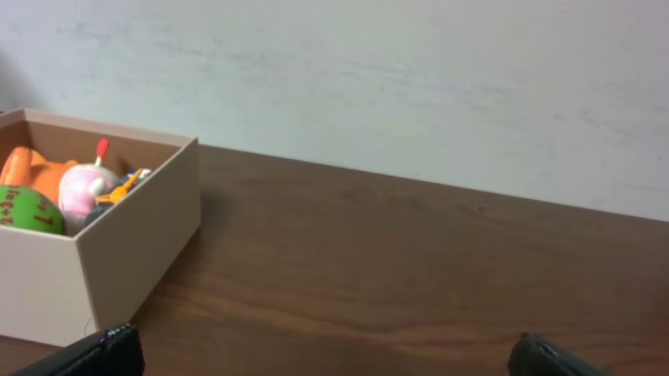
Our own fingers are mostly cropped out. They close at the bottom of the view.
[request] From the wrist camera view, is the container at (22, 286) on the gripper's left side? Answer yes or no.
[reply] Yes.
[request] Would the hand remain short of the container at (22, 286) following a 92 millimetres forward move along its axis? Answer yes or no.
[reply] Yes.
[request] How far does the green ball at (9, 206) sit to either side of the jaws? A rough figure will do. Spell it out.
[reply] Left by two hundred fifteen millimetres.
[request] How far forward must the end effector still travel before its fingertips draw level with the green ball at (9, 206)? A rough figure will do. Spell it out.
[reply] One hundred seventy millimetres.
